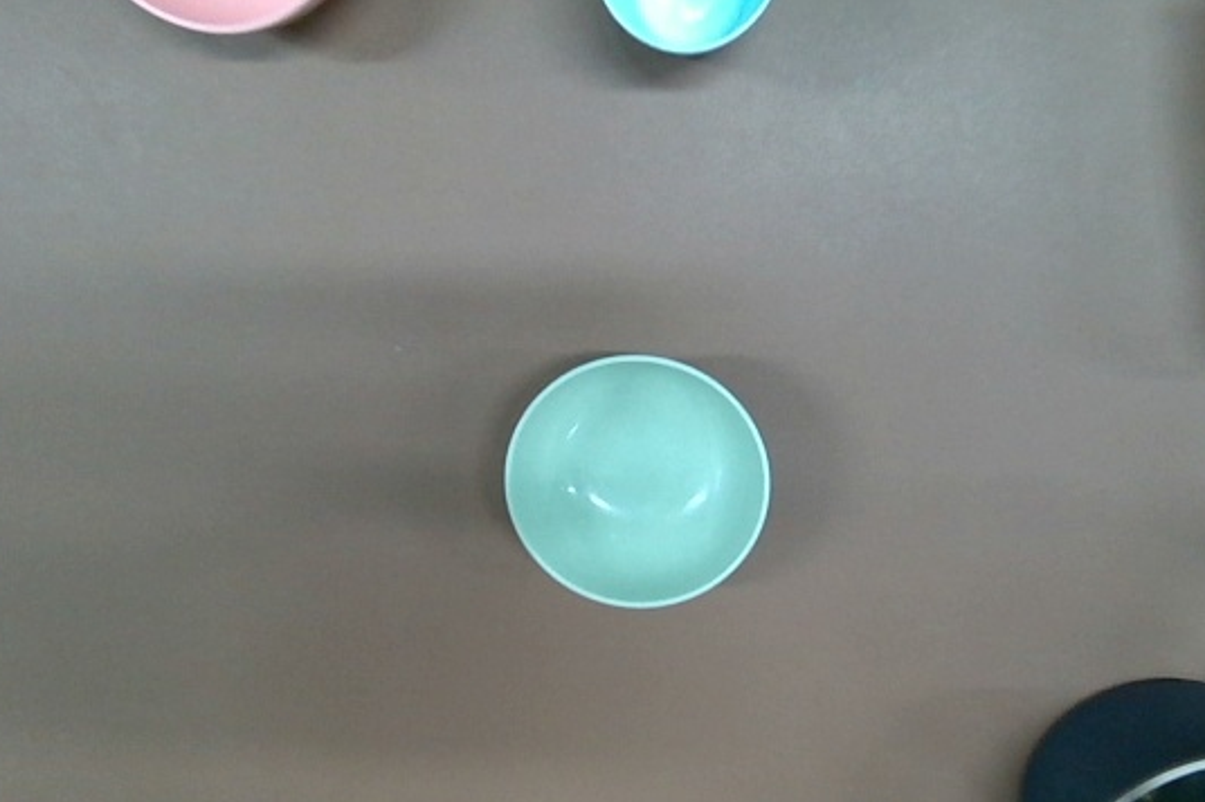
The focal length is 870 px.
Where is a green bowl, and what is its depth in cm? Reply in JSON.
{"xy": [637, 466], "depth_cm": 49.0}
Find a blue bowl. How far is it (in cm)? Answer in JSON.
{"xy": [686, 7], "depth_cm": 41.6}
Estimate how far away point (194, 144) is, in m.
0.449
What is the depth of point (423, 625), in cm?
53.9
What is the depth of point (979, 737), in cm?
54.3
